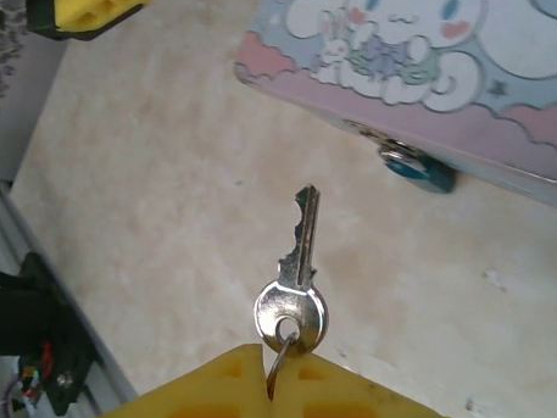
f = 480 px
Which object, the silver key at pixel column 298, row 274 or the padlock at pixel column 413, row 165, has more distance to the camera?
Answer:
the padlock
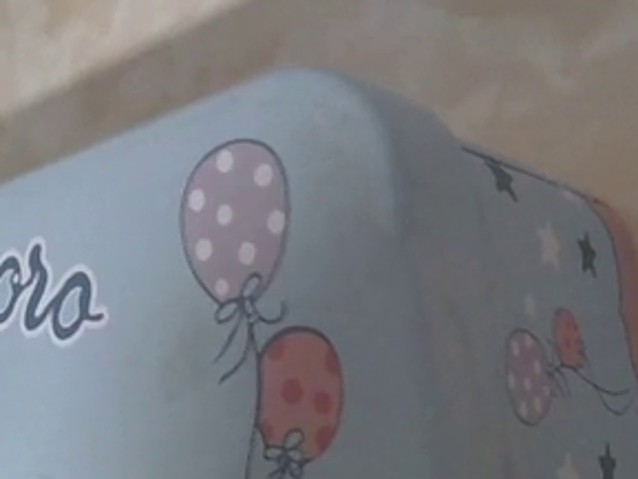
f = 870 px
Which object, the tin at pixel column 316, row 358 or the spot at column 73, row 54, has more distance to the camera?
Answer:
the spot at column 73, row 54
